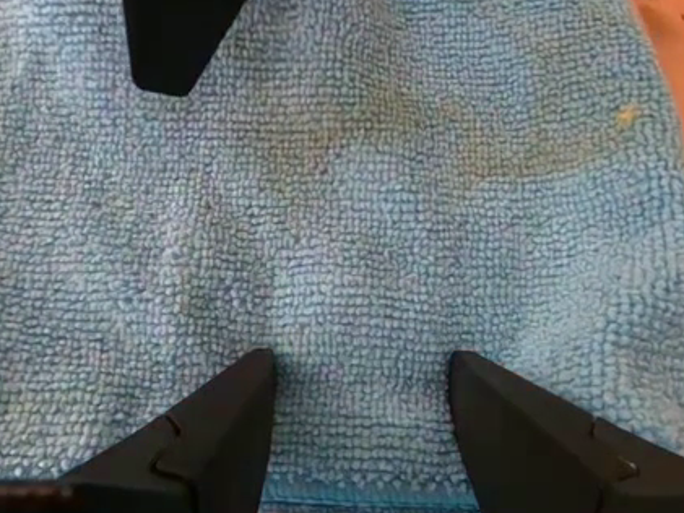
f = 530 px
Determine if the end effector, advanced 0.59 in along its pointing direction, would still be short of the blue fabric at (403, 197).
Yep
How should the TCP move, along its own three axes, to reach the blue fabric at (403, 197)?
Right by 0.3 in / up by 1.3 in / forward by 1.0 in
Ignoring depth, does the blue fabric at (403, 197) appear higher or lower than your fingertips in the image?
Higher
